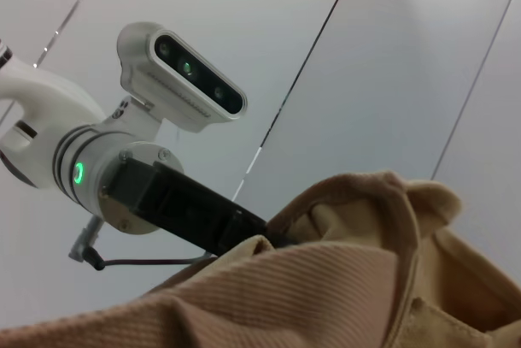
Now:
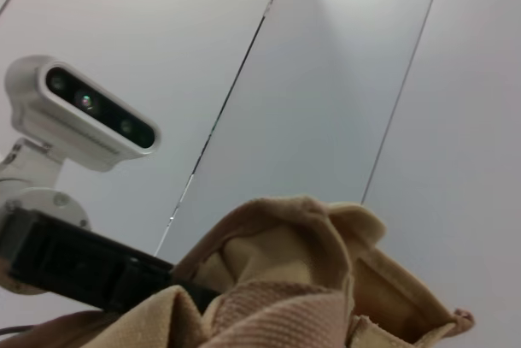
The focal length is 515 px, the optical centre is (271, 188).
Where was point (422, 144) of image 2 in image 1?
[499, 127]
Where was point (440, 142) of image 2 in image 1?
[518, 126]
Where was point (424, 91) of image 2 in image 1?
[506, 72]
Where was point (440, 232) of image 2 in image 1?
[509, 218]
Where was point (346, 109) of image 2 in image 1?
[421, 87]
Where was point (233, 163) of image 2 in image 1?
[303, 136]
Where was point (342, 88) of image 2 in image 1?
[419, 65]
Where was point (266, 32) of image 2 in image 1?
[345, 6]
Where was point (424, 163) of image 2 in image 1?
[500, 147]
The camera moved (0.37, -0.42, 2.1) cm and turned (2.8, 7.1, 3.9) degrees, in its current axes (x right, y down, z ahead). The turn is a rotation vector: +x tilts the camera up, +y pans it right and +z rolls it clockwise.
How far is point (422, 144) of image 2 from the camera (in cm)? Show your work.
In image 1: (499, 127)
Lens distortion: small
With the camera's turn undone = (499, 127) rotated by (-2.8, -7.1, -3.9) degrees = (422, 142)
Parallax in y = 142 - 144 = -2 px, too small to triangulate
Depth ≈ 70.6 cm
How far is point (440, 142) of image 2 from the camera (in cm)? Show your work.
In image 1: (518, 126)
Lens distortion: small
With the camera's turn undone = (518, 126) rotated by (-2.8, -7.1, -3.9) degrees = (439, 140)
Parallax in y = 140 - 142 = -2 px, too small to triangulate
Depth ≈ 69.2 cm
